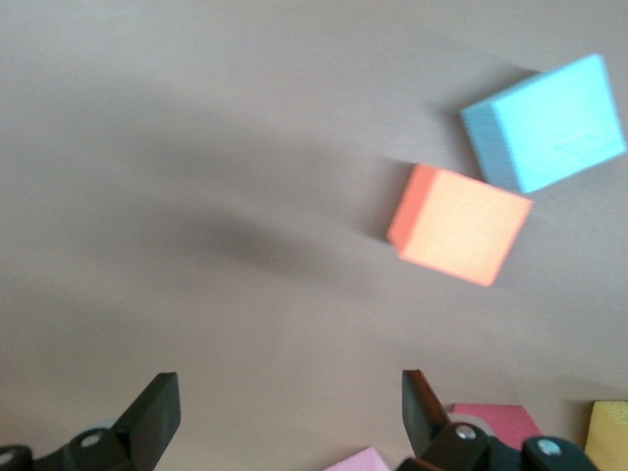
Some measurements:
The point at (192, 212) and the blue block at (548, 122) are 252 mm apart.
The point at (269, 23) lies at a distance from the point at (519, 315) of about 296 mm.
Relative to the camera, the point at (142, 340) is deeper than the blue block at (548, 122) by 112 mm.
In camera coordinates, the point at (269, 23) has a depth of 267 mm.
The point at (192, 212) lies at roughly 302 mm from the camera.
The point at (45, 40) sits 277 mm from the camera.
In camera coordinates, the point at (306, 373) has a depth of 329 mm.
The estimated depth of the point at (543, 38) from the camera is 260 mm.
